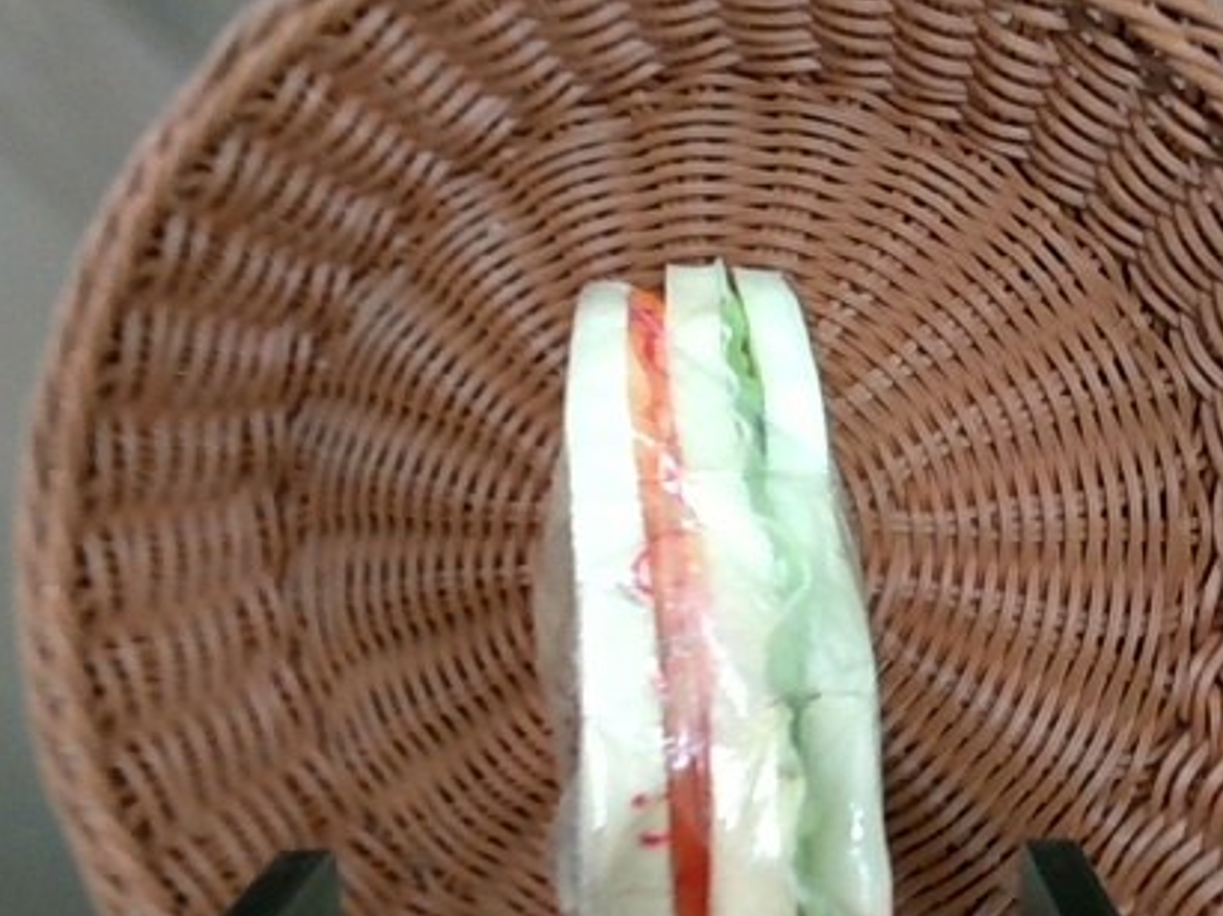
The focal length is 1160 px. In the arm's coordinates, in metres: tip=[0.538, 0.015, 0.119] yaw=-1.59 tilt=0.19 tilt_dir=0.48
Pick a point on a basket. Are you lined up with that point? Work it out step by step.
Basket: pixel (1197, 304)
Where the gripper would land: (682, 791)
Offset right in the picture ≈ 0.101 m
Offset up in the picture ≈ 0.081 m
Picture right, in the arm's axes = (cos(yaw), sin(yaw)) = (cos(-1.59), sin(-1.59)) = (-0.019, -1.000)
Picture up, in the arm's axes = (-sin(yaw), cos(yaw)) = (1.000, -0.019)
Move = offset right × picture right + offset up × picture up = 0.101 × (-0.019, -1.000) + 0.081 × (1.000, -0.019) = (0.079, -0.103) m
Goal = tip + move = (0.538, 0.015) + (0.079, -0.103) = (0.617, -0.088) m
Length of the move = √(0.079² + (-0.103)²) = 0.130 m
Lined up (within 0.02 m)? 0.130 ≥ 0.02, so no
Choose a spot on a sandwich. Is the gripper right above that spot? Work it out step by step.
Sandwich: pixel (706, 661)
Where the gripper would land: (682, 791)
Offset right in the picture ≈ 0.003 m
Offset up in the picture ≈ 0.017 m
Picture right, in the arm's axes = (cos(yaw), sin(yaw)) = (cos(-1.59), sin(-1.59)) = (-0.019, -1.000)
Picture up, in the arm's axes = (-sin(yaw), cos(yaw)) = (1.000, -0.019)
Move = offset right × picture right + offset up × picture up = 0.003 × (-0.019, -1.000) + 0.017 × (1.000, -0.019) = (0.017, -0.003) m
Goal = tip + move = (0.538, 0.015) + (0.017, -0.003) = (0.555, 0.012) m
Length of the move = √(0.017² + (-0.003)²) = 0.017 m
Lined up (within 0.02 m)? 0.017 < 0.02, so yes
